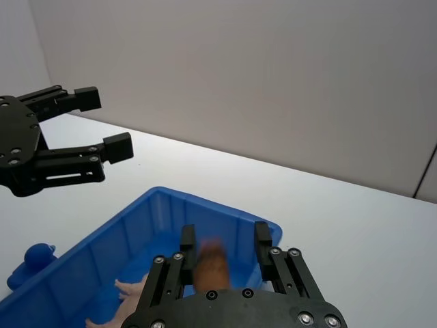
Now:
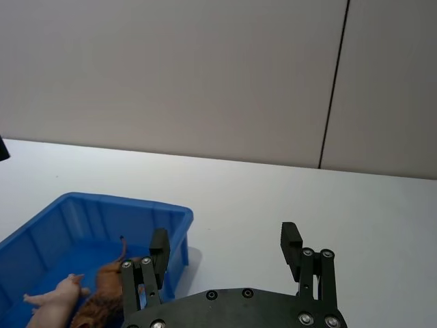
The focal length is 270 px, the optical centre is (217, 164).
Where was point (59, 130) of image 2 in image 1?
[144, 119]
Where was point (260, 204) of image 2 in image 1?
[345, 228]
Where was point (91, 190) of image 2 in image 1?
[171, 183]
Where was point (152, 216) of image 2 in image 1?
[237, 225]
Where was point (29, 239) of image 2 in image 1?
[122, 227]
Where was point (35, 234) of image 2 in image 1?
[127, 222]
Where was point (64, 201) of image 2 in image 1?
[153, 194]
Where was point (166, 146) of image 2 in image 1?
[244, 148]
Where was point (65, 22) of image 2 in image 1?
[167, 19]
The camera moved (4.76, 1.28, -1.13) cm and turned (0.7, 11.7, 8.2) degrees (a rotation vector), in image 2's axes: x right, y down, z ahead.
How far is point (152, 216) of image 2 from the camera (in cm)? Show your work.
Match in image 1: (237, 225)
Lens distortion: small
With the camera's turn undone = (237, 225) rotated by (-0.7, -11.7, -8.2) degrees = (191, 229)
Shift in x = 191 - 152 = 39 px
Pixels from centre = 191 - 217 = -26 px
Depth = (focal length * move right - pixels from centre * move ahead) / shift = (270 * 4.76 - (-26) * (-1.13)) / 39 = (1285.2 - 29.38) / 39 = 1255.82 / 39 = 32.2 cm
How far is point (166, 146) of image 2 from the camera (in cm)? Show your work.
Match in image 1: (244, 148)
Lens distortion: small
With the camera's turn undone = (244, 148) rotated by (-0.7, -11.7, -8.2) degrees = (187, 152)
Shift in x = 187 - 166 = 21 px
Pixels from centre = 187 - 217 = -30 px
Depth = (focal length * move right - pixels from centre * move ahead) / shift = (270 * 4.76 - (-30) * (-1.13)) / 21 = (1285.2 - 33.9) / 21 = 1251.3 / 21 = 59.6 cm
